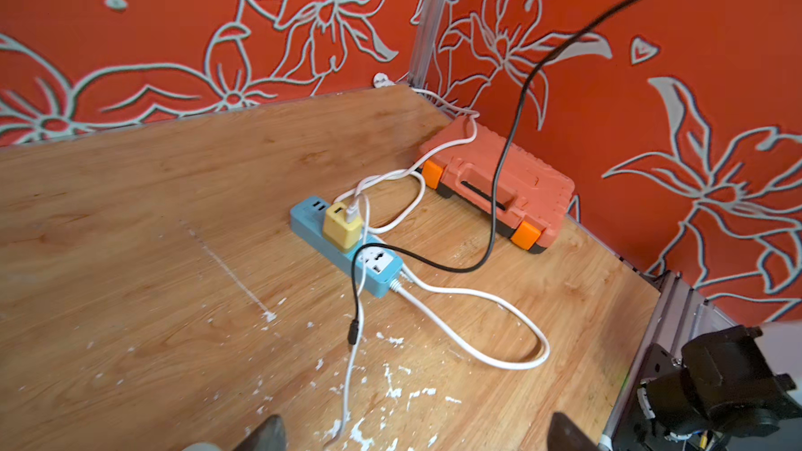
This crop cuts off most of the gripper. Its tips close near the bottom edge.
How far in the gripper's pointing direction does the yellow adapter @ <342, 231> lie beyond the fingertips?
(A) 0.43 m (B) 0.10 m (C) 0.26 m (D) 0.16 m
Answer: C
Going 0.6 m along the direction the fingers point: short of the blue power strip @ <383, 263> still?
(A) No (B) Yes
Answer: A
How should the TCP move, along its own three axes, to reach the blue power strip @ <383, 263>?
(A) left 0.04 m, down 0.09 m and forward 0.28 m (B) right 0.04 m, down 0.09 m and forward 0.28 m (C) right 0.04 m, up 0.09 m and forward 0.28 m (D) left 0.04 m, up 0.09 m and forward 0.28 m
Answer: A
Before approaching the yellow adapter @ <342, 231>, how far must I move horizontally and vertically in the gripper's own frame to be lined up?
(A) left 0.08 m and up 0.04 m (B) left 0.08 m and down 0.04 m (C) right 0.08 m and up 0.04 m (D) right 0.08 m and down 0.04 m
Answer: B
